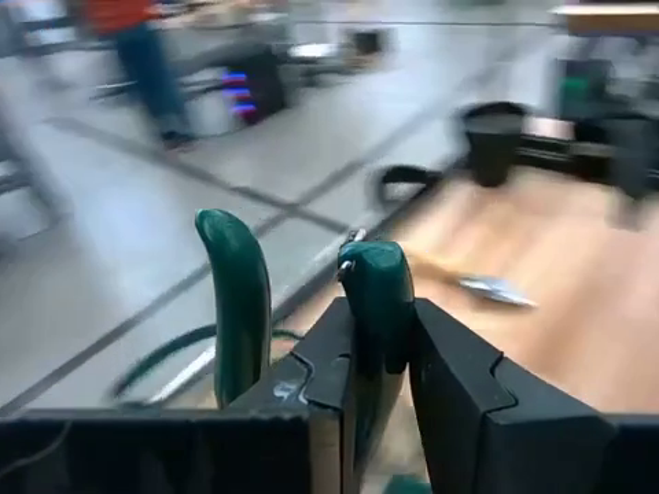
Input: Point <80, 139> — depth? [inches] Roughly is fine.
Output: approx. 158 inches
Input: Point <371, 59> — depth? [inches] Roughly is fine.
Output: approx. 186 inches
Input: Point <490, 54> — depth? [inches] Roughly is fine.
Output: approx. 169 inches
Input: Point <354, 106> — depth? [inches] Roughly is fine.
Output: approx. 146 inches
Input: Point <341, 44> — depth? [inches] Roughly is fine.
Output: approx. 184 inches
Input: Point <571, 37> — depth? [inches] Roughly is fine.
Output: approx. 63 inches
